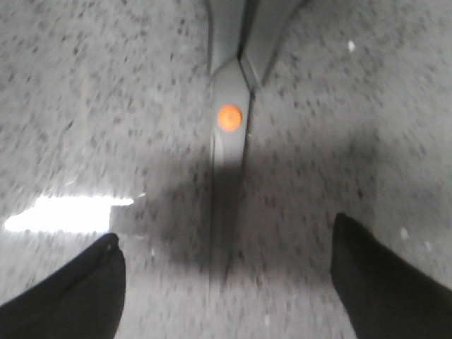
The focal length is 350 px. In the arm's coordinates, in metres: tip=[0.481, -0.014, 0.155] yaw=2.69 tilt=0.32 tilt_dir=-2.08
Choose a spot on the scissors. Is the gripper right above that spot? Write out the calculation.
Scissors: pixel (245, 28)
Going straight down, the gripper lands at: (230, 230)
Error right in the image ≈ 0.009 m
Error up in the image ≈ 0.085 m
Image right, in the arm's axes = (cos(yaw), sin(yaw)) = (cos(2.69), sin(2.69)) = (-0.900, 0.436)
Image up, in the arm's axes = (-sin(yaw), cos(yaw)) = (-0.436, -0.900)
Move = error right · image right + error up · image up = 0.009 · (-0.900, 0.436) + 0.085 · (-0.436, -0.900) = (-0.045, -0.073) m
New position = tip + move = (0.481, -0.014) + (-0.045, -0.073) = (0.436, -0.087) m
Length of the move = √((-0.045)² + (-0.073)²) = 0.086 m
Lined up (within 0.02 m)? 0.086 ≥ 0.02, so no
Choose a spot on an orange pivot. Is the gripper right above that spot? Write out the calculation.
Orange pivot: pixel (229, 116)
Going straight down, the gripper lands at: (230, 230)
Error right in the image ≈ 0.001 m
Error up in the image ≈ 0.050 m
Image right, in the arm's axes = (cos(yaw), sin(yaw)) = (cos(2.69), sin(2.69)) = (-0.900, 0.436)
Image up, in the arm's axes = (-sin(yaw), cos(yaw)) = (-0.436, -0.900)
Move = error right · image right + error up · image up = 0.001 · (-0.900, 0.436) + 0.050 · (-0.436, -0.900) = (-0.023, -0.045) m
New position = tip + move = (0.481, -0.014) + (-0.023, -0.045) = (0.458, -0.059) m
Length of the move = √((-0.023)² + (-0.045)²) = 0.051 m
Lined up (within 0.02 m)? 0.051 ≥ 0.02, so no
